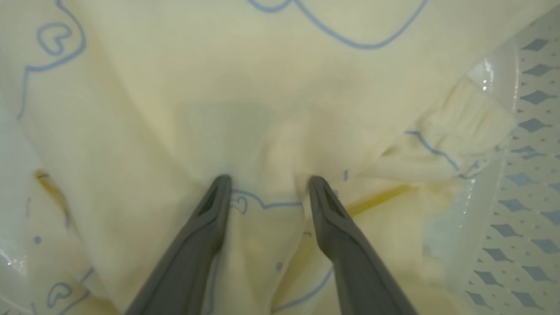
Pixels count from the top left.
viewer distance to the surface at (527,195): 5 inches
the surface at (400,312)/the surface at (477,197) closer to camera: the surface at (400,312)
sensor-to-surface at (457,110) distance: 5 inches
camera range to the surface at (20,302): 4 inches
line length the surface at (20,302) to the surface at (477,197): 9 inches
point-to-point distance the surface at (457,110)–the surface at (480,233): 3 inches
